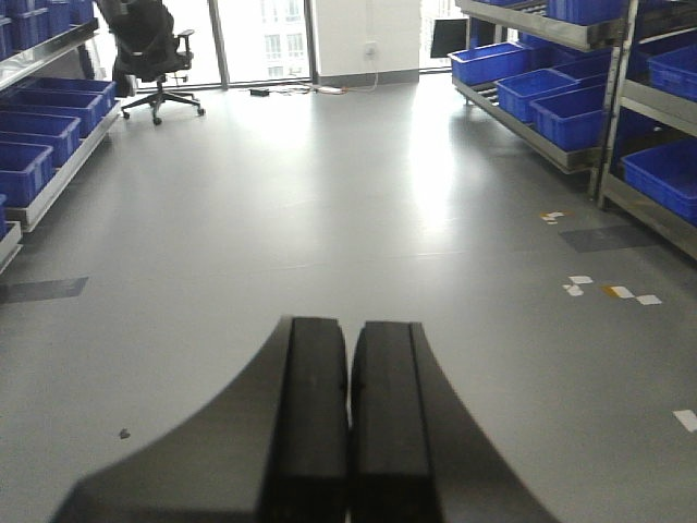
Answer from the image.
Q1. Point column 386, row 486 or point column 542, row 190, which one's closer?
A1. point column 386, row 486

Q2. Point column 255, row 202 or point column 602, row 190, which one's closer?
A2. point column 602, row 190

Q3. Point column 575, row 99 or point column 40, row 324, which one's closer?
A3. point column 40, row 324

